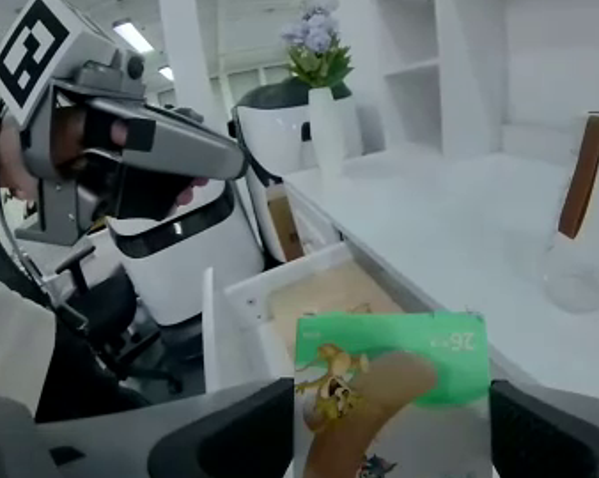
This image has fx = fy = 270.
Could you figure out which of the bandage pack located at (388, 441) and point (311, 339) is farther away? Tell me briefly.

Of the bandage pack located at (388, 441) and point (311, 339), the camera is farther from point (311, 339).

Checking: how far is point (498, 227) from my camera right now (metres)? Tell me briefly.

Point (498, 227) appears at a camera distance of 0.277m.

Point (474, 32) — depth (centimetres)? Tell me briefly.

The camera sees point (474, 32) at a depth of 46.0cm.

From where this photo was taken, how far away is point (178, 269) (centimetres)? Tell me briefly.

Point (178, 269) appears at a camera distance of 112.1cm.

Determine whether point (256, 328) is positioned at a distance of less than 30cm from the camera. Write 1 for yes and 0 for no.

0

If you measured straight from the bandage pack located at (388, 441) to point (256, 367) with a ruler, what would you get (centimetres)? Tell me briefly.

Taking depth into account, the bandage pack located at (388, 441) and point (256, 367) are 33.5cm apart.

